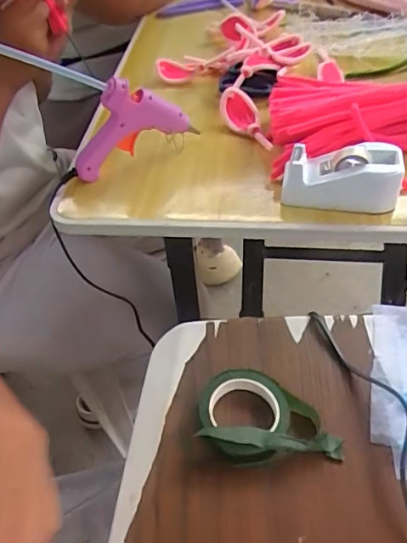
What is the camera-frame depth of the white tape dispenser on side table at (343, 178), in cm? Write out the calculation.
Opposite edges: (282, 178), (404, 178)
True size parallel to the image plane ≈ 11.3 cm
Apparent size = 404 - 282 = 122 px
Focal length ≈ 490 px
Depth = focal length * true size / apparent size = 490 * 11.3 / 122 = 45.4 cm
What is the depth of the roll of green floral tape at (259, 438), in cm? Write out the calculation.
Opposite edges: (214, 377), (341, 461)
True size parallel to the image plane ≈ 10.6 cm
Apparent size = sqrt((341 - 214)^2 + (461 - 377)^2) = 152 px
Depth = focal length * true size / apparent size = 490 * 10.6 / 152 = 34.2 cm
